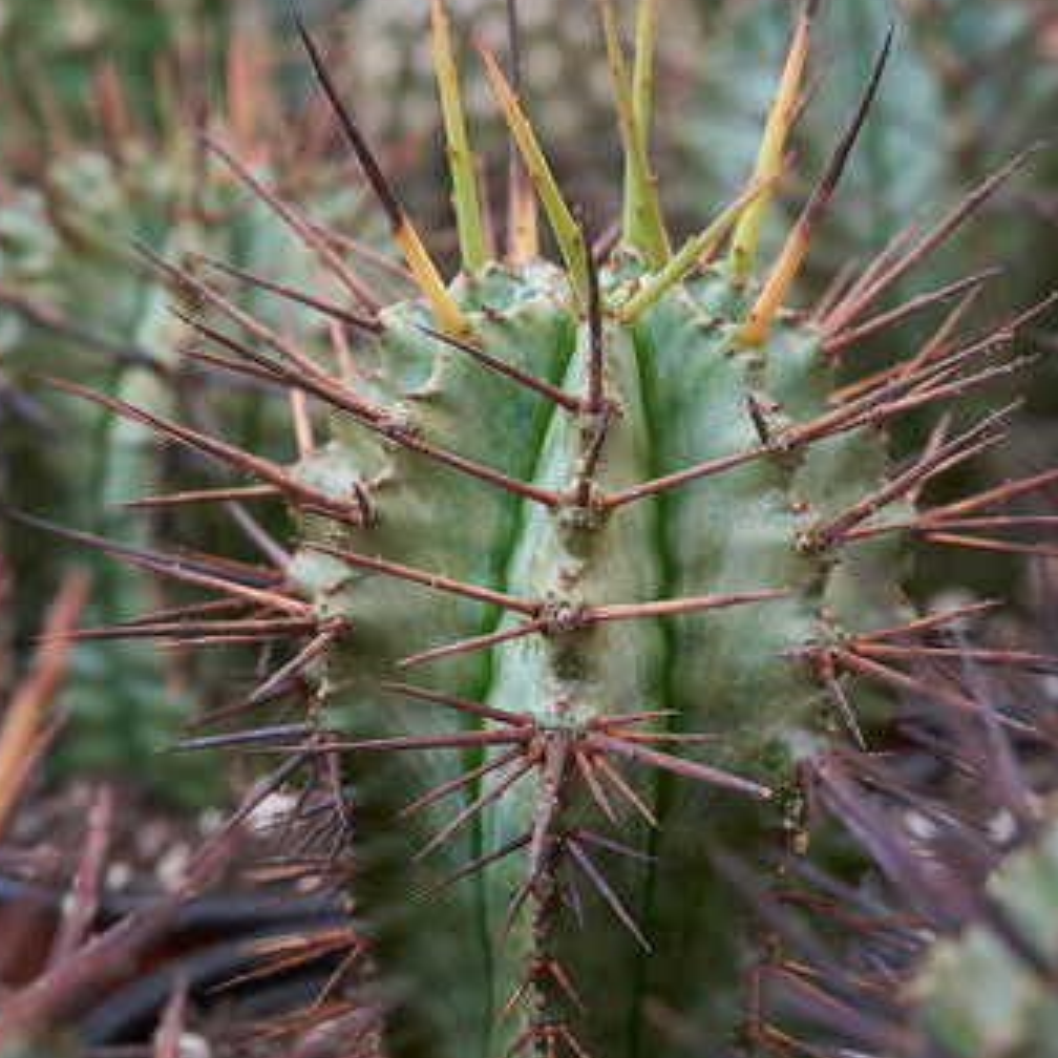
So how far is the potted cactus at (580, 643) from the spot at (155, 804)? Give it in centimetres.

~12.1 centimetres

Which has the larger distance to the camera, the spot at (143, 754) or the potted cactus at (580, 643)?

the spot at (143, 754)

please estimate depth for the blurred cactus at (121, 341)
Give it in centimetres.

~27.8 centimetres

